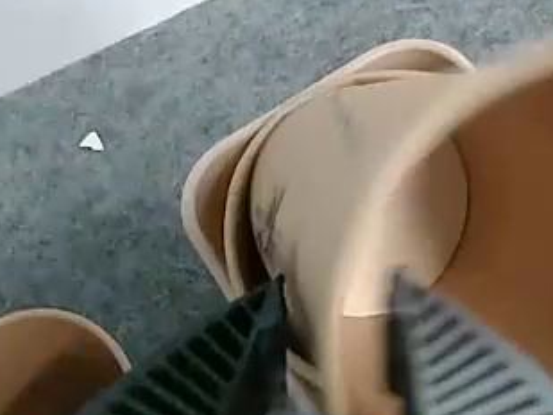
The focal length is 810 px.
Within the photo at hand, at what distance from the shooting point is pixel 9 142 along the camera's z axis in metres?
0.385

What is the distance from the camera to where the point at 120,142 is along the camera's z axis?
375 mm

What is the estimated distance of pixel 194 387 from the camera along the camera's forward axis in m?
0.109

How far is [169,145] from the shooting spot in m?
0.370

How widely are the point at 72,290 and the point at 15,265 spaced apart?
0.030 meters

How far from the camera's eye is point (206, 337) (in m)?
0.119

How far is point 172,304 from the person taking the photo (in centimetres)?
33.8

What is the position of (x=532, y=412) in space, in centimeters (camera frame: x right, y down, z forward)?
(3.1, 2.5, 9.7)

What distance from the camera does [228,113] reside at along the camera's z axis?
1.221 ft

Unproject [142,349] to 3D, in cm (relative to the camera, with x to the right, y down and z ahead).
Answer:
(-5.4, 5.7, 33.2)

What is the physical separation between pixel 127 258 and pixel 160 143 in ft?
0.184

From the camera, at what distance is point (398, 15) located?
380 mm

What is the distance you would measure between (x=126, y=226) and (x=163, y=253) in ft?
0.073

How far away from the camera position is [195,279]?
0.342 m

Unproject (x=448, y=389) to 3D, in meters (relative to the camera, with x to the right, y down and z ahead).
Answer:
(0.022, 0.023, 0.102)

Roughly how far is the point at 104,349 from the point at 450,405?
182mm

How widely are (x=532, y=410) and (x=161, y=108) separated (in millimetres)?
303
